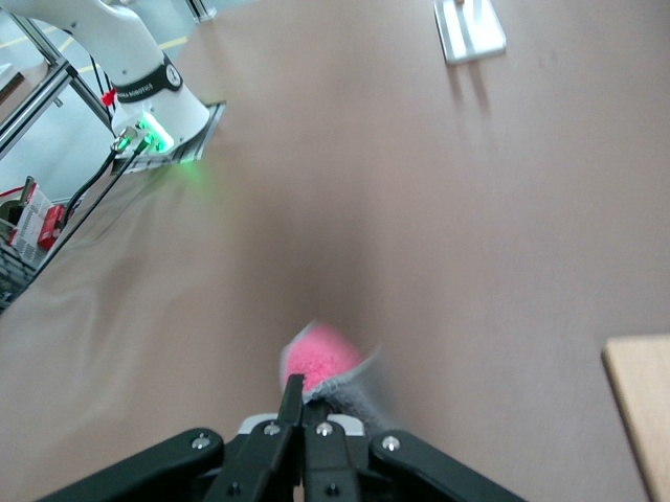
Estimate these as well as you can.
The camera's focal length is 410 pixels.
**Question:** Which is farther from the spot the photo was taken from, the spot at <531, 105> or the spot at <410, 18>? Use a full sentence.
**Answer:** Of the pair the spot at <531, 105> and the spot at <410, 18>, the one farther out is the spot at <410, 18>.

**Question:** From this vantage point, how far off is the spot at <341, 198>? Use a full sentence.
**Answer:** The depth of the spot at <341, 198> is 59.9 cm.

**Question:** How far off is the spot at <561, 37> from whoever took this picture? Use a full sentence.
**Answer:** Seen from the camera, the spot at <561, 37> lies at a depth of 68.2 cm.

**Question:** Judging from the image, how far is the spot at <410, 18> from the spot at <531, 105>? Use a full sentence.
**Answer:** Going straight from the spot at <410, 18> to the spot at <531, 105> covers 41.8 cm.

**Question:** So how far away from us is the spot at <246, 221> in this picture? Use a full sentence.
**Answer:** The estimated depth of the spot at <246, 221> from the camera is 63.0 cm.

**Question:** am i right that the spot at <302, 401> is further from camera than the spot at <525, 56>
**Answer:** No

